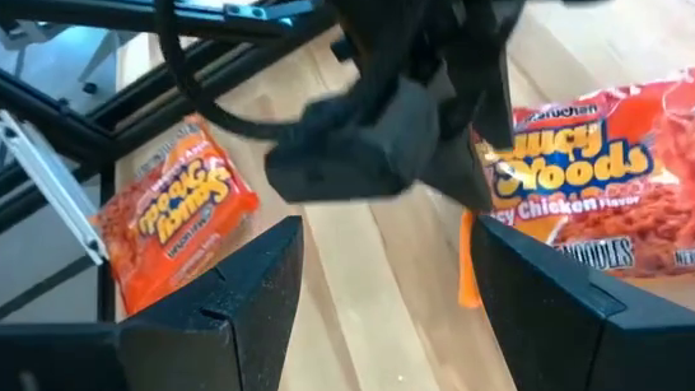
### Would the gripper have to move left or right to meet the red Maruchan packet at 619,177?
right

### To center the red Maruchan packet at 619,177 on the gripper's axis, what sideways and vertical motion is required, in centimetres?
11.9 right and 2.0 down

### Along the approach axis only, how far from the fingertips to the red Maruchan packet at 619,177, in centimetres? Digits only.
9.3

